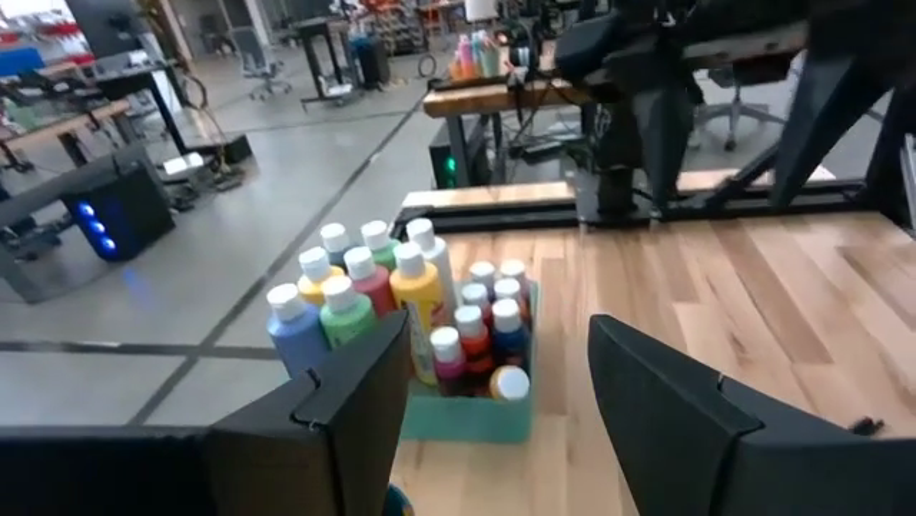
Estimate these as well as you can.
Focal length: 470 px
Q1. If the blue bottle at (294, 323) swapped spots with whatever lies at the centre of the frame, would the blue bottle at (294, 323) head left or right?
A1. right

Q2. A vertical line starts at the photo's centre and slides sideways. To cross the blue bottle at (294, 323) before reaching a side edge, which way should it slide, right or left?
A2. left

